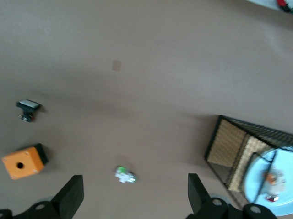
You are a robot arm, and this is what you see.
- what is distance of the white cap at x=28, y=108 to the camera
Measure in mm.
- approximately 505 millimetres
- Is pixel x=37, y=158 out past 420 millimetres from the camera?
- yes
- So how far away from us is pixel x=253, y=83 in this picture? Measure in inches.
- approximately 21.4 inches
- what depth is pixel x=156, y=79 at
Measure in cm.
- approximately 53.1 centimetres
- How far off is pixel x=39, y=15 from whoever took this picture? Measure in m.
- approximately 0.480 metres
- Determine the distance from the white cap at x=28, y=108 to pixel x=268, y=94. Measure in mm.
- approximately 726 millimetres
